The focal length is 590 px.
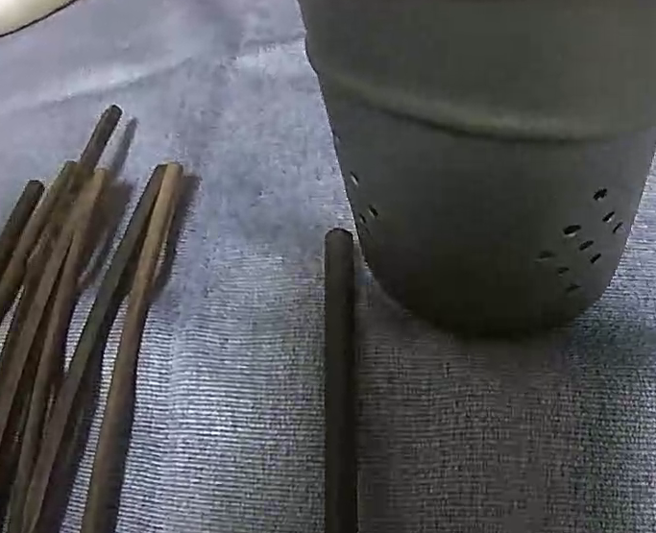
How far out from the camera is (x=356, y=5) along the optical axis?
0.266ft

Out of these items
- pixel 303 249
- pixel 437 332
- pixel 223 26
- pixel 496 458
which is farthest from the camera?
pixel 223 26

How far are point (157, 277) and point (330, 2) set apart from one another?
0.361 feet

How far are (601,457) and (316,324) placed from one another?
77mm

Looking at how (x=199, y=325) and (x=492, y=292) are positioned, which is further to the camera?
(x=199, y=325)

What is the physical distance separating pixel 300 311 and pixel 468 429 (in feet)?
0.175

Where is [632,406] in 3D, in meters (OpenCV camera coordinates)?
(0.071, 0.029, 0.122)

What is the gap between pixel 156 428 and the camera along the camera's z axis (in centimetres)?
14.3

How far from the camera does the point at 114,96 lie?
24.7 cm

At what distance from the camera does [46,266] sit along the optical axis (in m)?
0.174

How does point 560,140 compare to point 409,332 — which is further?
point 409,332

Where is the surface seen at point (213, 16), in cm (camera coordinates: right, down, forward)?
(-5.5, -12.8, 27.3)

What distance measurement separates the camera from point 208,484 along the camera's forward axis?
0.432 ft

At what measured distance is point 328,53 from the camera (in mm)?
97

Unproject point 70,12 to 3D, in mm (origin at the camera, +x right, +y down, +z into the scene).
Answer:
(-162, -176, 336)

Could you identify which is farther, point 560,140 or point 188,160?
point 188,160

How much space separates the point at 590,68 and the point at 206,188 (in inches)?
5.45

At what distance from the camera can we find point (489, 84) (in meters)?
0.082

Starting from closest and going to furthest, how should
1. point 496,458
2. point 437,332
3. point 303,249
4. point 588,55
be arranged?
point 588,55 < point 496,458 < point 437,332 < point 303,249

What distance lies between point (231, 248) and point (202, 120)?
0.232 feet

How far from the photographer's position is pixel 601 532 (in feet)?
0.355

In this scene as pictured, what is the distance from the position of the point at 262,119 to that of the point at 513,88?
5.52 inches

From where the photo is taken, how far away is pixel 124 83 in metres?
0.252
